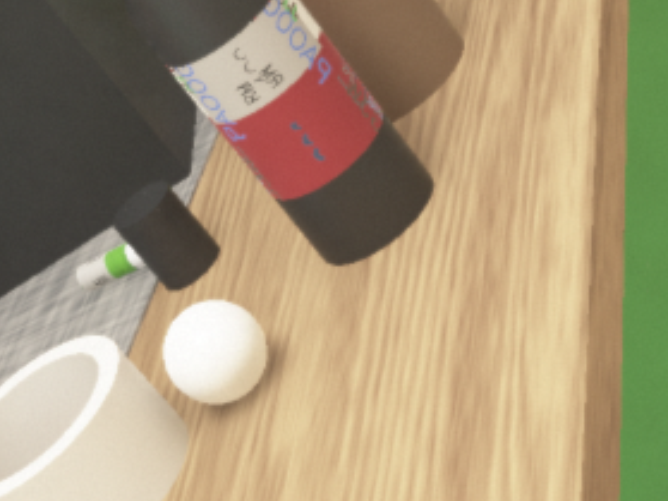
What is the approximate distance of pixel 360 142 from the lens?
0.81 meters

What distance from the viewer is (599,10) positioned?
880 mm

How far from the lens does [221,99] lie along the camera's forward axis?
796mm

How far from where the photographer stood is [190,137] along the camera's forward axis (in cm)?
105.1

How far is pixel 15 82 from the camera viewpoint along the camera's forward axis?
991mm

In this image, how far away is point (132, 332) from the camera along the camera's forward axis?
36.05 inches

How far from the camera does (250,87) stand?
31.11 inches

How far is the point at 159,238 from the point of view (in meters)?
0.91

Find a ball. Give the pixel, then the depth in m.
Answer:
(216,351), 0.780 m

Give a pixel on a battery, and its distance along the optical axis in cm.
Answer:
[108, 267], 96.5 cm
